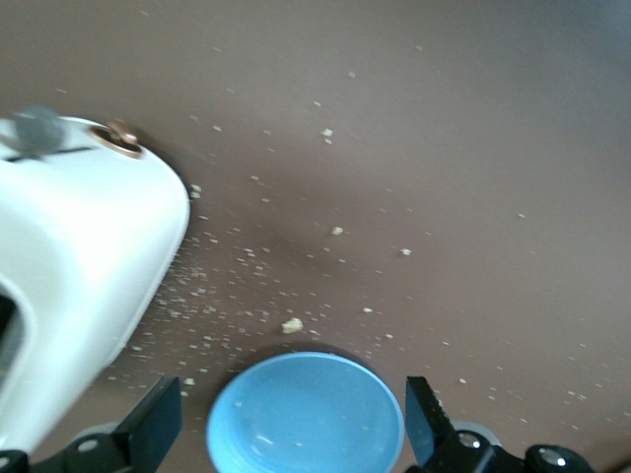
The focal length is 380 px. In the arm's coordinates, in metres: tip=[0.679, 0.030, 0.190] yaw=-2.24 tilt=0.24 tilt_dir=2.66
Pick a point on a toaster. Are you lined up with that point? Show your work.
Toaster: pixel (80, 256)
Spot straight below the gripper: (297, 241)
Error right in the picture ≈ -0.103 m
Error up in the picture ≈ 0.048 m (measured parallel to the ground, though from here the point appears below the landing spot)
Picture right, in the arm's axes = (cos(yaw), sin(yaw)) = (cos(-2.24), sin(-2.24)) = (-0.620, -0.784)
Picture up, in the arm's axes = (-sin(yaw), cos(yaw)) = (0.784, -0.620)
Move = error right · picture right + error up · picture up = -0.103 · (-0.620, -0.784) + 0.048 · (0.784, -0.620) = (0.101, 0.051) m
Target = tip + move = (0.679, 0.030) + (0.101, 0.051) = (0.780, 0.081) m
Distance to move = √(0.101² + 0.051²) = 0.113 m
Lined up (within 0.02 m)? 0.113 ≥ 0.02, so no
